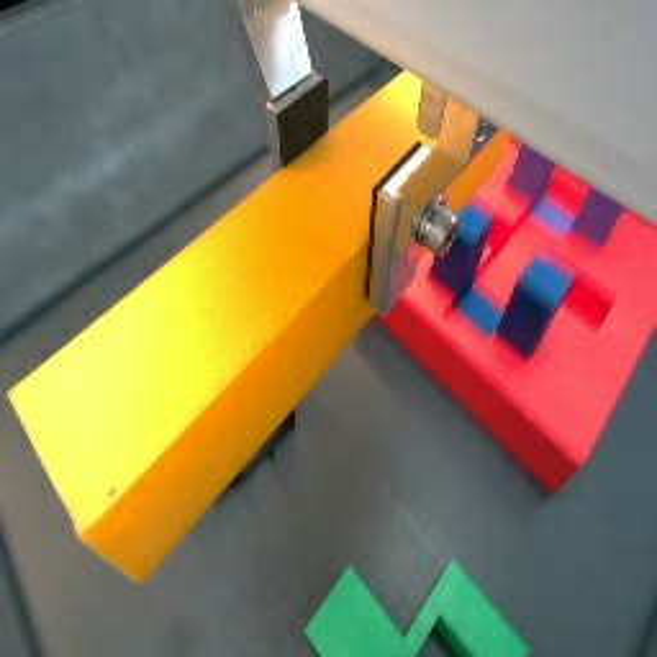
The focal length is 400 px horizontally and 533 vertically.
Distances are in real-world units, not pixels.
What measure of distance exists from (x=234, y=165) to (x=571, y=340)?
0.415m

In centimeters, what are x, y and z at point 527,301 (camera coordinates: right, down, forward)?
(15.6, -1.5, 30.1)

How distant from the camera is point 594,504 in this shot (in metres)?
0.330

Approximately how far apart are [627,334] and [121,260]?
51.5 cm

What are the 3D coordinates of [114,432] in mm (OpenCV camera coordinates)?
(-54, 20, 103)

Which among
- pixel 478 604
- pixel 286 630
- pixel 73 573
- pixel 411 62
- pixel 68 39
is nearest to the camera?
pixel 411 62

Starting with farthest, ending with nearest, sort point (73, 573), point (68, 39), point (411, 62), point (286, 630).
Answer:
point (68, 39)
point (73, 573)
point (286, 630)
point (411, 62)

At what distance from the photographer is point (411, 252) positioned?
0.130 metres

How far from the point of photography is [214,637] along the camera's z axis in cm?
29.5

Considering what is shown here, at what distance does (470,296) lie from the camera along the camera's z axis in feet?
1.227

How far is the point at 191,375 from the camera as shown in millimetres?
111

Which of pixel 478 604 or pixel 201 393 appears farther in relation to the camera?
pixel 478 604

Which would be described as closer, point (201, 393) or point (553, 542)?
point (201, 393)

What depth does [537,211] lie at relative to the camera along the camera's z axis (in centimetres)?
42.2

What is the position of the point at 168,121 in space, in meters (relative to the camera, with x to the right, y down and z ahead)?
(-0.189, -0.191, 0.490)

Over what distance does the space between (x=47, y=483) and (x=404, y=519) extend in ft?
1.021

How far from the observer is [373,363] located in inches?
15.59

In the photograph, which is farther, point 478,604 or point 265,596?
point 265,596

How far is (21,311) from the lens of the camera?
0.427 m

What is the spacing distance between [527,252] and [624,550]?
0.208 m

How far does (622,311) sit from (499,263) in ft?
0.349

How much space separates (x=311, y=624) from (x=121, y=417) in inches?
8.56

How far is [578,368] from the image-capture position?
0.324 m
